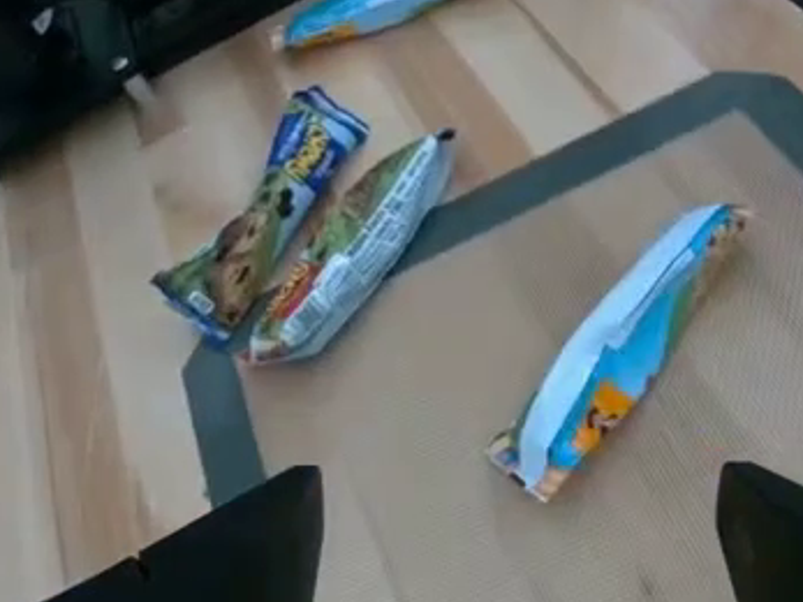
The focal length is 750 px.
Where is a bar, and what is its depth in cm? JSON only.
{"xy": [621, 353], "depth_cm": 26.3}
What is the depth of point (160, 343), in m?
0.348
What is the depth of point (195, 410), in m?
0.323
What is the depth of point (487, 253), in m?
0.322
